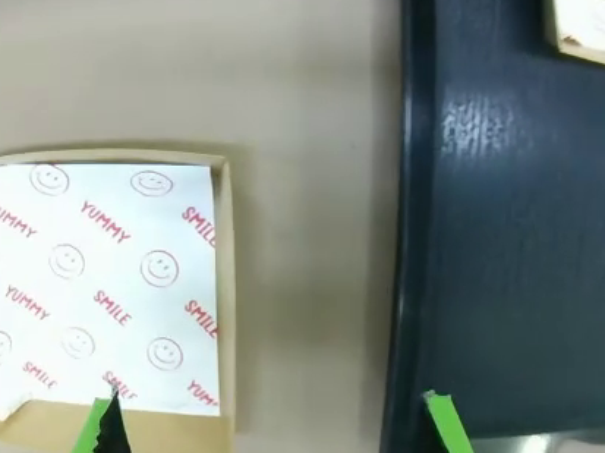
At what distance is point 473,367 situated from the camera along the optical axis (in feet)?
0.79

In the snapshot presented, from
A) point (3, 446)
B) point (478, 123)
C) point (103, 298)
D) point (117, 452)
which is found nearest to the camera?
point (117, 452)

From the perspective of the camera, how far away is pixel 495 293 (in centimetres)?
23.2

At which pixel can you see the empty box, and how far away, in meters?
[84,288], 0.235 meters

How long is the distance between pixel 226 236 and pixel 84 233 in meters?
0.07

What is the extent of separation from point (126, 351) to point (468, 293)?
164 millimetres

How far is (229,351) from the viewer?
0.799 feet

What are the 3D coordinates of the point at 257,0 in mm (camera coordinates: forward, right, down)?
(208, -18, -94)

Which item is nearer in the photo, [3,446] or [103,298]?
[103,298]

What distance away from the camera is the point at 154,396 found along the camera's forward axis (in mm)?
249

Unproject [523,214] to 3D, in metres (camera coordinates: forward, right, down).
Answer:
(0.223, 0.099, -0.006)

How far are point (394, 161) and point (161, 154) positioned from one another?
0.10 m

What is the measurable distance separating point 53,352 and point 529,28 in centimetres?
27.3

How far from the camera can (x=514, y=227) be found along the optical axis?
0.23 m

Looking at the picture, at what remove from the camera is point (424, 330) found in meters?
0.24

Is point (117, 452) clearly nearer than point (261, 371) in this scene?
Yes

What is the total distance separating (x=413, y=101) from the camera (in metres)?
0.21

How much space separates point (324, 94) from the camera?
0.22 meters
